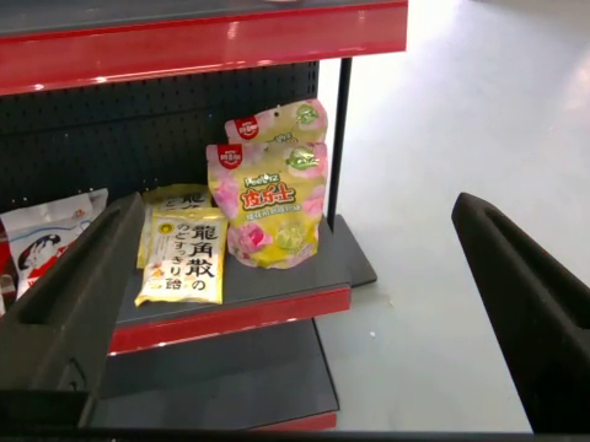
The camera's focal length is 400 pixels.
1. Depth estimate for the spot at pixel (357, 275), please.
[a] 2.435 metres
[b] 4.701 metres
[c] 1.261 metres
c
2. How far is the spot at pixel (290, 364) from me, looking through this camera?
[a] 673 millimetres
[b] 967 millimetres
b
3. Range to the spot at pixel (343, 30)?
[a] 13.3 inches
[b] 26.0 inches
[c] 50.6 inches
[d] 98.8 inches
a
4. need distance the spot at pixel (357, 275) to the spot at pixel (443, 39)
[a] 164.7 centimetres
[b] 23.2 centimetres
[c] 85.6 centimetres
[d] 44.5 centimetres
a
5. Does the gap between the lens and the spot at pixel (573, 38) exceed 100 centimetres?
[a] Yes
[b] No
a
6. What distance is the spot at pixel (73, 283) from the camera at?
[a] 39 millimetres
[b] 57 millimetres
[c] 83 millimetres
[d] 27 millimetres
c
